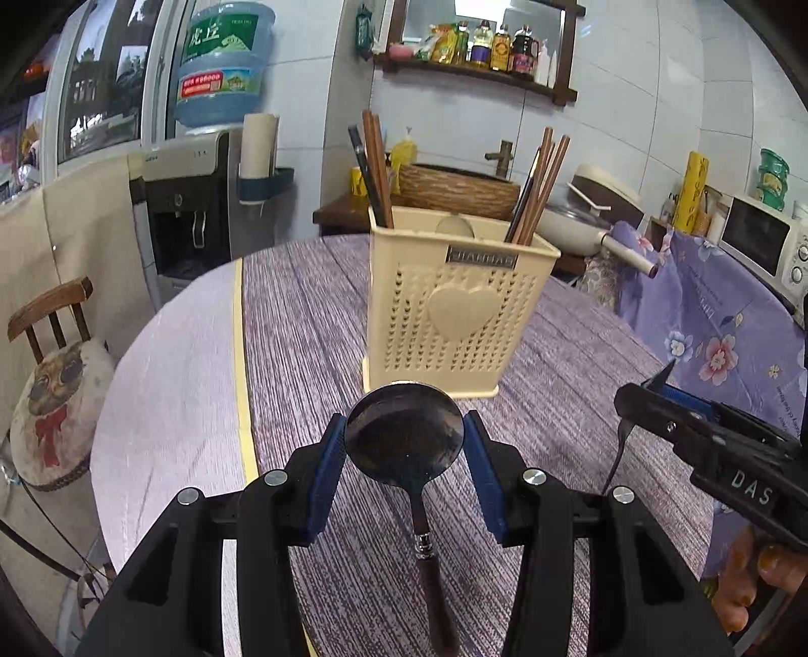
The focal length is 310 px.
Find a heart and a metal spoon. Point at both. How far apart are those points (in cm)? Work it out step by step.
Heart: pixel (458, 311), depth ≈ 22.3 cm
Metal spoon: pixel (402, 429), depth ≈ 10.9 cm
Difference in the image plane ≈ 6.6 cm
Depth difference = 22.3 - 10.9 = 11.4 cm
Total distance = √(difference in the image plane² + depth difference²) = √(6.6² + 11.4²) = 13.2 cm
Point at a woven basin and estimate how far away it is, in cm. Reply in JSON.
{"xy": [427, 185], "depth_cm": 75.8}
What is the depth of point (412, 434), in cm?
10.8
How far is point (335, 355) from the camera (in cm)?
31.3
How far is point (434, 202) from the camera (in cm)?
78.3
